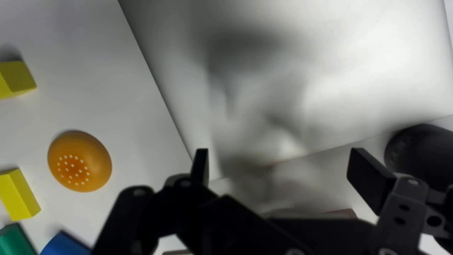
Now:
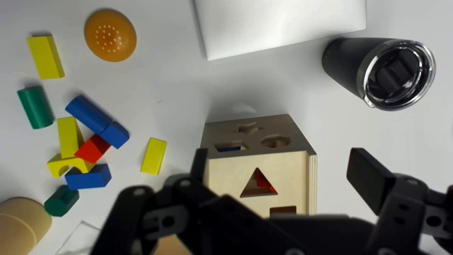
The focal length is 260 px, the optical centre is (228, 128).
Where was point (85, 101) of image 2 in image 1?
[66, 238]
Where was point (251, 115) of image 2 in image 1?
hidden
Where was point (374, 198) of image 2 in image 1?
on the gripper
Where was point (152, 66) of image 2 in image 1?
hidden
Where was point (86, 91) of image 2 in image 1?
[67, 225]
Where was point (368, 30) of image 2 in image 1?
out of view
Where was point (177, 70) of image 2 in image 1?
hidden
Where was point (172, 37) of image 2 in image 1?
[155, 154]
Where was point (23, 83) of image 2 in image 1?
[1, 220]
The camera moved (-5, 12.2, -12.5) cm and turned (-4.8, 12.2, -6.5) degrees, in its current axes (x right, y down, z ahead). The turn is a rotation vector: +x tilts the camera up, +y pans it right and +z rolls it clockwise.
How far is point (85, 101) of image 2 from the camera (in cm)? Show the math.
Same point in image 1: (66, 238)
Lens distortion: small
With the camera's turn undone = (66, 238) rotated by (4.8, -12.2, 6.5) degrees = (-30, 206)
Parallax in x = -30 − 85 = -115 px
Pixels from centre = -30 − 228 = -258 px
Depth = (focal length × move right − pixels from centre × move ahead) ÷ parallax = (260 × (-5) − (-258) × (-12.5)) ÷ (-115) = (-1300 − 3225) ÷ (-115) = -4525 ÷ (-115) = 39.3 cm
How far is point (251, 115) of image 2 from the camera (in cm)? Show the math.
Same point in image 1: hidden, so can't triangulate
Estimated depth ≈ 41.9 cm
